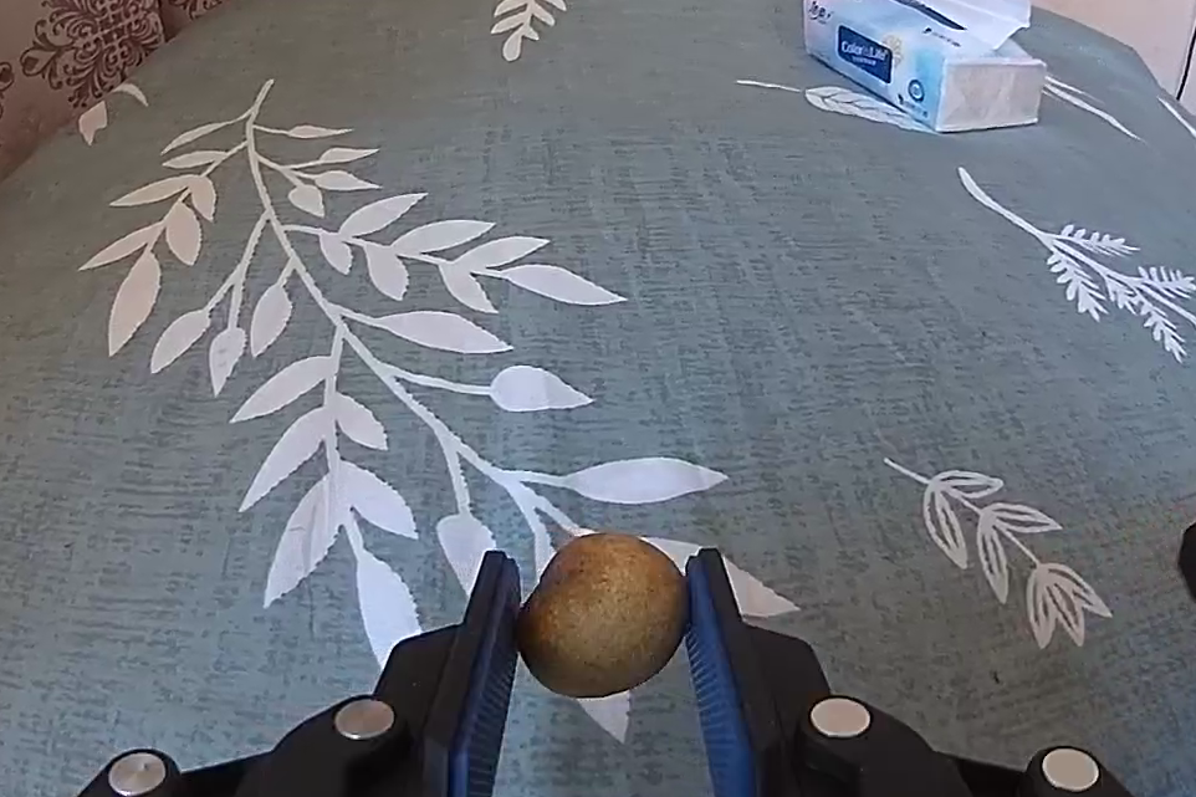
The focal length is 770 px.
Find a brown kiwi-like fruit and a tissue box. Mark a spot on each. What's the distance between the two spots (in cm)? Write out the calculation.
Brown kiwi-like fruit: at (598, 626), depth: about 10.9 cm
Tissue box: at (889, 42), depth: about 36.1 cm
Difference in the image plane: about 26.6 cm
Depth difference = 36.1 - 10.9 = 25.2 cm
Straight-line distance = sqrt(difference in the image plane^2 + depth difference^2) = sqrt(26.6^2 + 25.2^2) = 36.6 cm
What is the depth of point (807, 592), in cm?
17.4
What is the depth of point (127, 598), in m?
0.160
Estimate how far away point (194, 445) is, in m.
0.199
